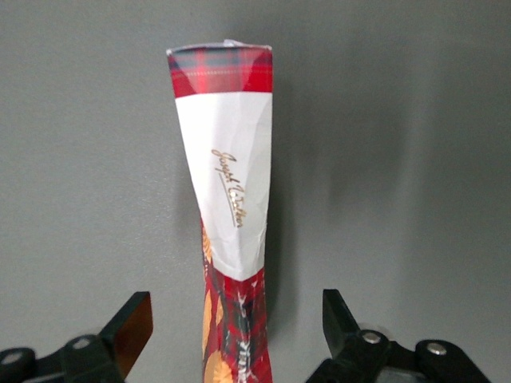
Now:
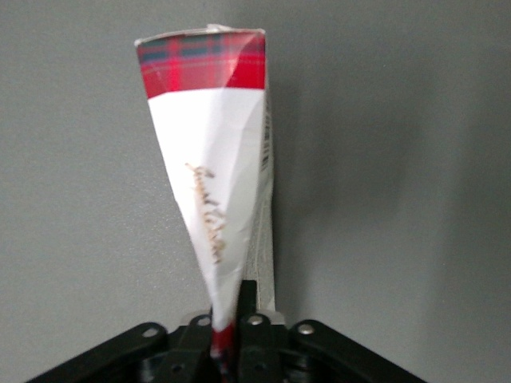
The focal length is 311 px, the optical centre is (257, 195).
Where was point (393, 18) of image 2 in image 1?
[361, 20]
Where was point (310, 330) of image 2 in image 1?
on the gripper
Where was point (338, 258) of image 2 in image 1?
[323, 236]
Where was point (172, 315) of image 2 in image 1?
[177, 296]
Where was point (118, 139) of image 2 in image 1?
[120, 139]
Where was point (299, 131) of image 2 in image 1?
[282, 124]
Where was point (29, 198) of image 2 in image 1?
[41, 196]
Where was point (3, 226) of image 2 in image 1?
[19, 223]
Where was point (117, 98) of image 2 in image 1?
[117, 102]
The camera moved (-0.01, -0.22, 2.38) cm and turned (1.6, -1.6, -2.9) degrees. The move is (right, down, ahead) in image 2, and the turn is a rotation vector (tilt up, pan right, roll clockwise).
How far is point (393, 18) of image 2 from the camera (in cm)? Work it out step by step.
Same point in image 1: (361, 20)
Lens distortion: small
Without the rotation = (361, 20) rotated by (-1.6, 1.6, 2.9) degrees = (378, 35)
Parallax in y = 35 - 18 = 17 px
Pixels from centre = 35 - 195 = -160 px
Depth = (focal length · move down - pixels from centre · move ahead) / parallax = (311 · (-0.22) - (-160) · 2.38) / 17 = (-68.42 - (-380.8)) / 17 = 312.38 / 17 = 18.4 cm
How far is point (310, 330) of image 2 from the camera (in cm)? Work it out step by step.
Same point in image 1: it moves with the camera, so can't triangulate
Depth by eye ≈ 10.7 cm
